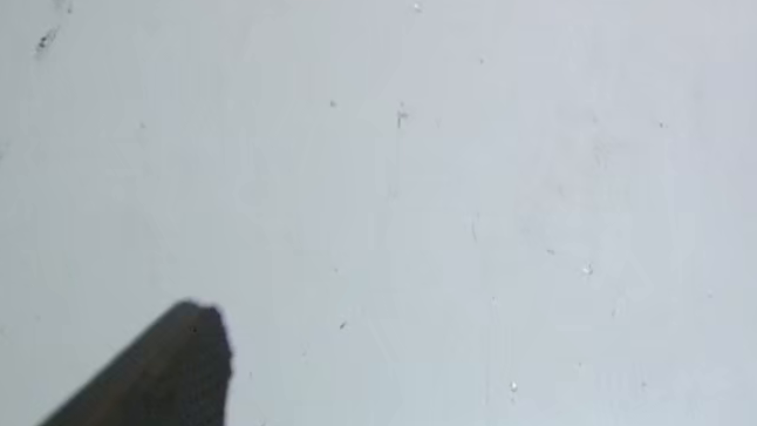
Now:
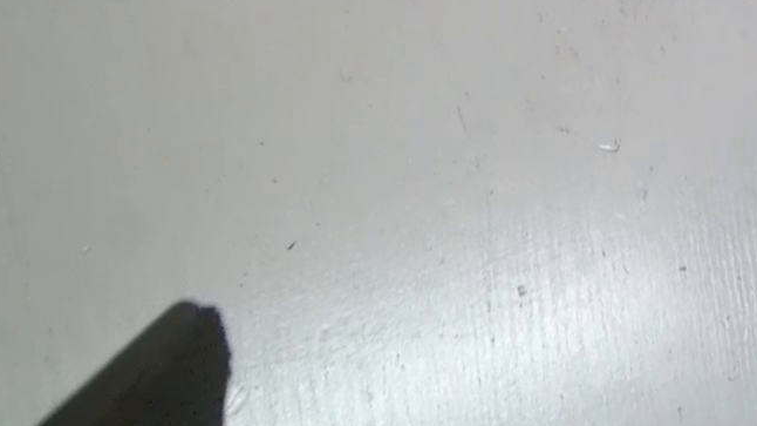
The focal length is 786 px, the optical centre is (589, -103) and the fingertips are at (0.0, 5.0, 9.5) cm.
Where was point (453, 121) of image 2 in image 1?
[466, 236]
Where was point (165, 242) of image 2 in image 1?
[250, 310]
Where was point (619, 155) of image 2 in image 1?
[594, 277]
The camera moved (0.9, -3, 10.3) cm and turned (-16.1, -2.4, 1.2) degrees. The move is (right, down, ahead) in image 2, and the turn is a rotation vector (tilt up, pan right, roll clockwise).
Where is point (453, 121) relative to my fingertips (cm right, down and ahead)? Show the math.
In image 1: (466, 236)
Lens distortion: small, but non-square pixels can throw off triangulation
Depth: about 25.0 cm
Right of the camera: about -4.3 cm
Down from the camera: about 6.7 cm
From the fingertips = (right, down, depth) - fingertips = (-4.3, 6.7, 25.0) - (0.0, 5.0, 9.5) = (-4.3, 1.7, 15.5) cm
Between the fingers? no
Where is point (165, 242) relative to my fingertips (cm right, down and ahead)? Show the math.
In image 1: (250, 310)
Lens distortion: small
Without the rotation = (250, 310) rotated by (16.1, 2.4, -1.2) degrees = (324, 60)
Parallax in y = 60 - 242 = -182 px
Pixels from centre = 60 - (-103) = 163 px
Depth = (focal length * move down - pixels from centre * move ahead) / parallax = (786 * (-3) - 163 * 10.3) / (-182) = (-2358 - 1678.9) / (-182) = -4036.9 / (-182) = 22.2 cm
Right of the camera: about -12.0 cm
Down from the camera: about 9.1 cm
From the fingertips = (right, down, depth) - fingertips = (-12.0, 9.1, 22.2) - (0.0, 5.0, 9.5) = (-12.0, 4.1, 12.7) cm
Between the fingers? no
